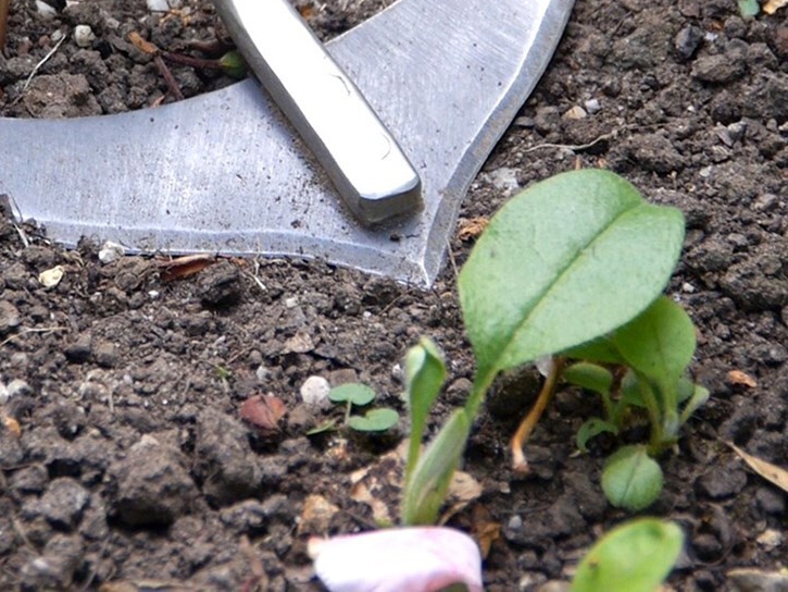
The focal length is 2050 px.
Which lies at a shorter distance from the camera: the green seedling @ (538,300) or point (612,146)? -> The green seedling @ (538,300).
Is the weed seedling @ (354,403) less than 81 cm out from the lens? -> Yes.
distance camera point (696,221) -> ~47.1 cm.
